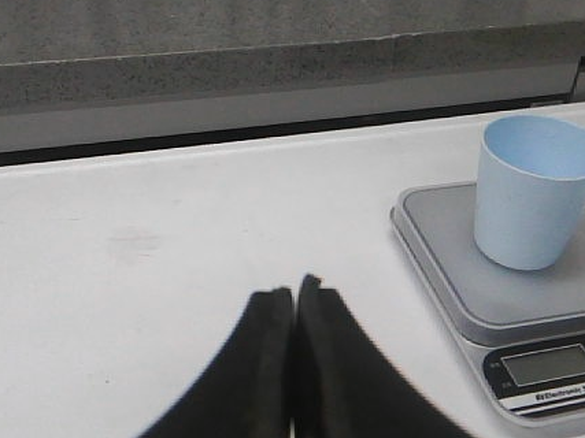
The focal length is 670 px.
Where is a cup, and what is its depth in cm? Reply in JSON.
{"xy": [543, 164], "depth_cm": 45.3}
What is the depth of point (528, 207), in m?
0.406
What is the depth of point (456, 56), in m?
0.641
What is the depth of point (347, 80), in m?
0.634
